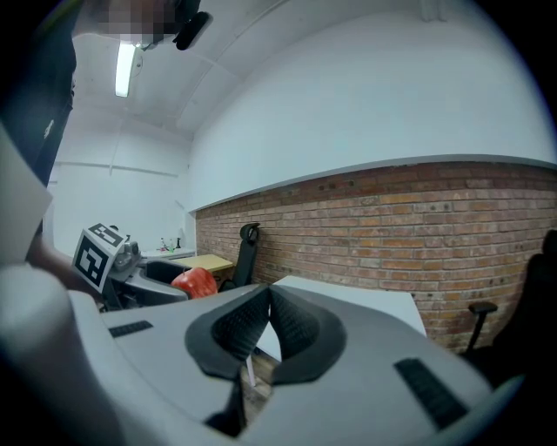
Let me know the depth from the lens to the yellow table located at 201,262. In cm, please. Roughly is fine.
Close to 124 cm.

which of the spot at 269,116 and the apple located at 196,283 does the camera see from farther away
Farther: the spot at 269,116

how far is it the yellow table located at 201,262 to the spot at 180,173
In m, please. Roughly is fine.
approx 1.71 m

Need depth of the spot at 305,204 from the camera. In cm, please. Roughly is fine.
That's 87 cm.

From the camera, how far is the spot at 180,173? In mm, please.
Estimated at 1930 mm.

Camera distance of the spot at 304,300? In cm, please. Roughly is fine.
About 8 cm from the camera.

